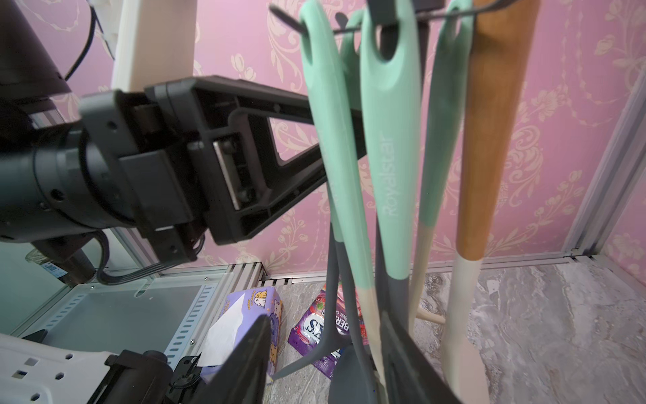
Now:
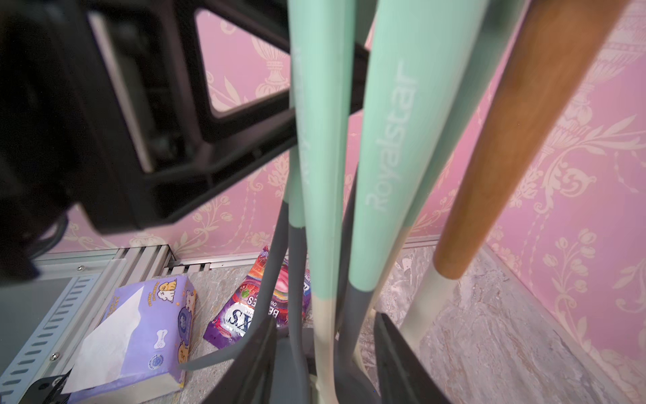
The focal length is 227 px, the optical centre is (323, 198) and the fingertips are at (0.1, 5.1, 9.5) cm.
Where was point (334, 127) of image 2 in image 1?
[347, 169]
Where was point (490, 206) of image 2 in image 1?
[483, 198]
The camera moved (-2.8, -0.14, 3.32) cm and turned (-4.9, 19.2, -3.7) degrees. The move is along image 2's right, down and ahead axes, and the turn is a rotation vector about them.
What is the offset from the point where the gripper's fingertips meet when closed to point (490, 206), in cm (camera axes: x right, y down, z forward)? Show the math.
Match in image 1: (483, 198)
Lens distortion: small
With the camera's turn undone = (483, 198) rotated by (4.9, -19.2, 3.7) degrees = (388, 186)
Shift in x = 388 - 490 = -102 px
Pixels from centre = 388 - 323 = 65 px
Depth = (focal length * move right - pixels from centre * move ahead) / shift = (227 * (-2.8) - 65 * 3.32) / (-102) = (-635.6 - 215.8) / (-102) = -851.4 / (-102) = 8.3 cm
Right of the camera = (x - centre x) * depth / focal length = (490 - 323) * 8.3 / 227 = 6.1 cm
Down from the camera = (y - centre y) * depth / focal length = (206 - 198) * 8.3 / 227 = 0.3 cm
Offset = (right, down, depth) - fingertips = (6.1, 0.3, 8.3) - (0.1, 5.1, 9.5) = (6.0, -4.8, -1.2) cm
Between the fingers? no
